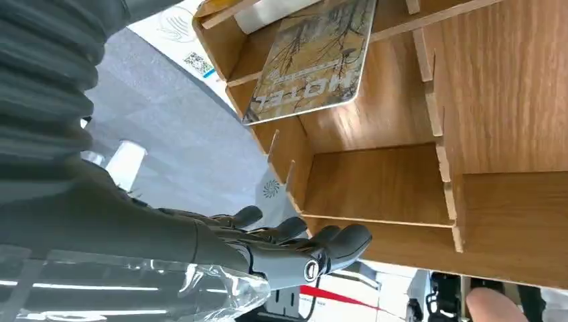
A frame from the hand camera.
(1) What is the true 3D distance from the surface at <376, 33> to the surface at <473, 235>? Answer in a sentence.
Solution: The surface at <376, 33> and the surface at <473, 235> are 0.126 metres apart.
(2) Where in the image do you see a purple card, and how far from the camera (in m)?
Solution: No purple card in view, so I can't say.
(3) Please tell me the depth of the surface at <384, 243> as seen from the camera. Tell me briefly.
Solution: The scene depth at the surface at <384, 243> is 0.187 metres.
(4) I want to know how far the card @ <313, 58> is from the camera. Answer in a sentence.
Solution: The estimated depth of the card @ <313, 58> from the camera is 0.120 metres.
